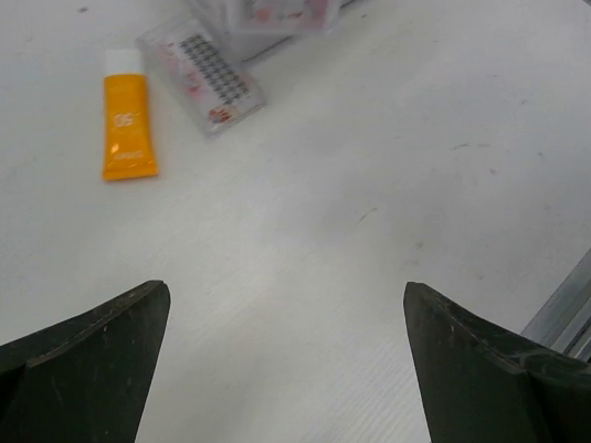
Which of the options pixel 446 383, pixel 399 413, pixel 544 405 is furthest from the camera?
pixel 399 413

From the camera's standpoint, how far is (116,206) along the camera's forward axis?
35.8 centimetres

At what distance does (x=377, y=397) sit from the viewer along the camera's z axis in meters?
0.32

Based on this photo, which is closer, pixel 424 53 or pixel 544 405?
pixel 544 405

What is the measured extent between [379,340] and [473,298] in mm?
86

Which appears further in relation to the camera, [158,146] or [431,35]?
[431,35]

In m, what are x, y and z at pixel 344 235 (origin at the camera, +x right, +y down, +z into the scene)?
(0.040, 0.012, 0.360)

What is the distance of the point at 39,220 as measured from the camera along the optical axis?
0.35 metres

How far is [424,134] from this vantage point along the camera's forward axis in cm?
39.5

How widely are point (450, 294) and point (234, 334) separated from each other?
0.577 ft

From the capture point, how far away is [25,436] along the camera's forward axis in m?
0.07

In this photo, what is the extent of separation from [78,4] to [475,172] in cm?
40.1

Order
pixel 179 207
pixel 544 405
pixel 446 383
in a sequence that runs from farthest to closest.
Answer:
pixel 179 207, pixel 446 383, pixel 544 405

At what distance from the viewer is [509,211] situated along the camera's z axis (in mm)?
376

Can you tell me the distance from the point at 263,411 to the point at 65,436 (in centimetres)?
24.9

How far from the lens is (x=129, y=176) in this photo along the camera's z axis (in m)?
0.36

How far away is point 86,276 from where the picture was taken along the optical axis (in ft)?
1.11

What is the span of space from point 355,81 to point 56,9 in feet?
0.95

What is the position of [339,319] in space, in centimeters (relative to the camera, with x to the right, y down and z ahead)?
(3.5, 7.7, 33.8)

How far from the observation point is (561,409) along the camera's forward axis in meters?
0.06

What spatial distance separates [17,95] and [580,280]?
1.683ft

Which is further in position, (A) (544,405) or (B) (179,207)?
(B) (179,207)

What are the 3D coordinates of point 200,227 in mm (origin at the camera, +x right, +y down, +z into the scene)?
(-78, 5, 356)
